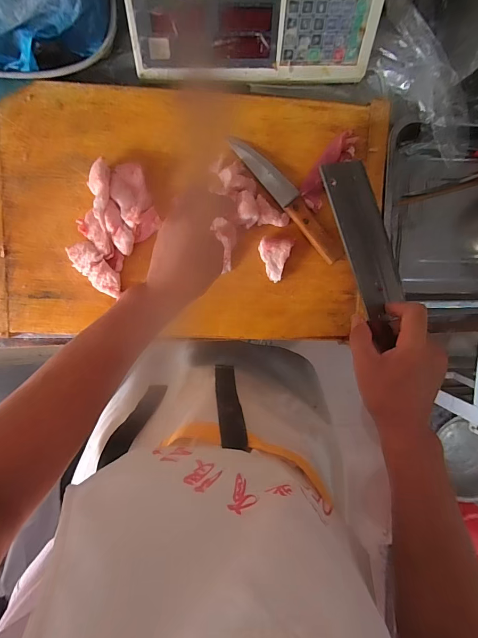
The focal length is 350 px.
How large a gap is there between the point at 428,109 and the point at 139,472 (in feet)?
1.930

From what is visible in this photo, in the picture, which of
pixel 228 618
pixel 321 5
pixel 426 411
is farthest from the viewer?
pixel 321 5

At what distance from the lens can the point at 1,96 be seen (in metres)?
0.475

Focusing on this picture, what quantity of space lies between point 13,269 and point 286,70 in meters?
0.493

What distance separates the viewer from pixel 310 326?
54.6cm

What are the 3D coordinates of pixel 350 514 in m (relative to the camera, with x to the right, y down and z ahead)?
(0.145, 0.253, 0.450)

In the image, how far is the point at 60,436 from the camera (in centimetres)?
30.8

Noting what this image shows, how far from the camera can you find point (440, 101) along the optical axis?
1.643ft

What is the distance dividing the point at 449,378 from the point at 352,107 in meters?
1.366

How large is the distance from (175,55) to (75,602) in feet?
1.946

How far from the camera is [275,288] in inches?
20.94

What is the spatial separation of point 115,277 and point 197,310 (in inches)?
5.02

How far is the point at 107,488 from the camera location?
0.258 meters

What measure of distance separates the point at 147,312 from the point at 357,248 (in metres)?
0.251

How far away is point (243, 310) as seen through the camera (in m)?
0.528

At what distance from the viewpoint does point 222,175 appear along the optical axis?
1.626 ft

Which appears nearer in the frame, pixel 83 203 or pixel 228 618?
pixel 228 618

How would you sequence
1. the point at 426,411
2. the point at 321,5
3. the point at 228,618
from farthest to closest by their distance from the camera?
the point at 321,5 > the point at 426,411 > the point at 228,618

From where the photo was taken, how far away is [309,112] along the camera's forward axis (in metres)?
0.504

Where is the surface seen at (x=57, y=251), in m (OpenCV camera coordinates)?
(-0.265, -0.099, 0.508)

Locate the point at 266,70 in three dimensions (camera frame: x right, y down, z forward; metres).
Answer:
(0.040, -0.359, 0.501)

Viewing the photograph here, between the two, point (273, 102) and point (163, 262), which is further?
point (273, 102)

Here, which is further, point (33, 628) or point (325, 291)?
point (325, 291)
